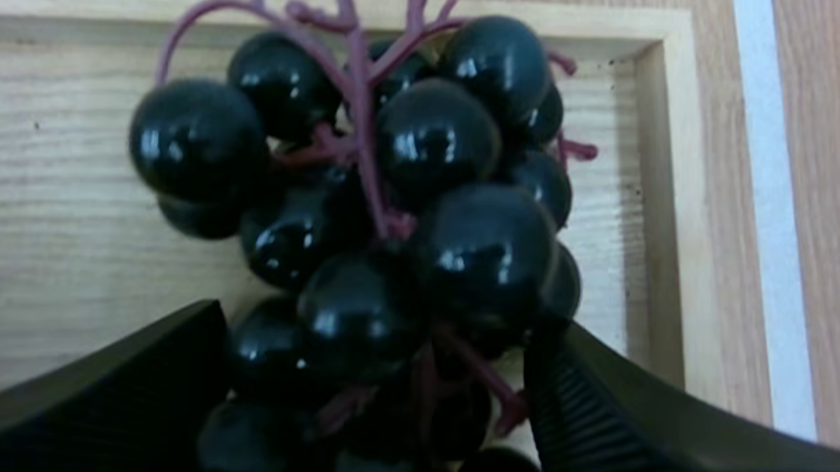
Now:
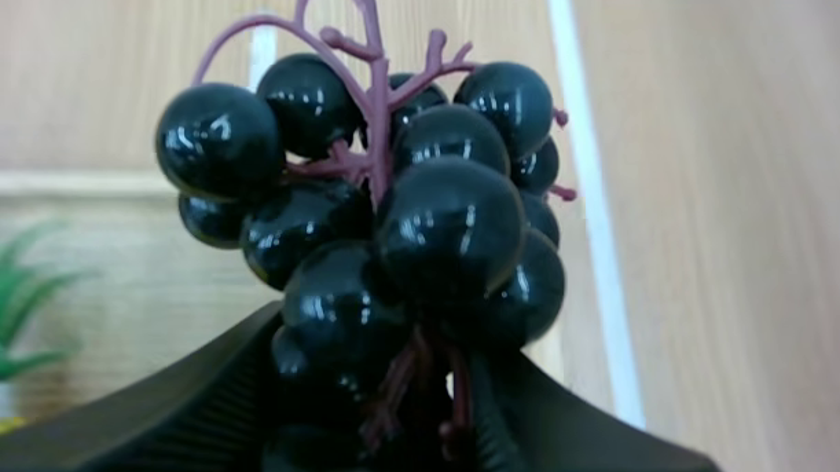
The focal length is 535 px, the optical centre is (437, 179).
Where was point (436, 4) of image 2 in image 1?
out of view
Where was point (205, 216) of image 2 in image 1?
on the gripper
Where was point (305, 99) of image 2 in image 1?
moved
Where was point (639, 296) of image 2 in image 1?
out of view
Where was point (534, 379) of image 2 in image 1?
on the gripper
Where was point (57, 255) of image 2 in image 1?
out of view
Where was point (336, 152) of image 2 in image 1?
moved
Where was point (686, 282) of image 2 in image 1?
out of view
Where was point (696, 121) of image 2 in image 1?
out of view
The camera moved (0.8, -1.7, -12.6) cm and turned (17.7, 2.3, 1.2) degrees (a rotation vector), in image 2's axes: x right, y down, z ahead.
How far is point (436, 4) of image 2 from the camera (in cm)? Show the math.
Same point in image 1: out of view, so can't triangulate
Depth: about 33.8 cm
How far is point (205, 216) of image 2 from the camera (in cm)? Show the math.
Same point in image 1: it moves with the camera, so can't triangulate
Depth: about 10.6 cm
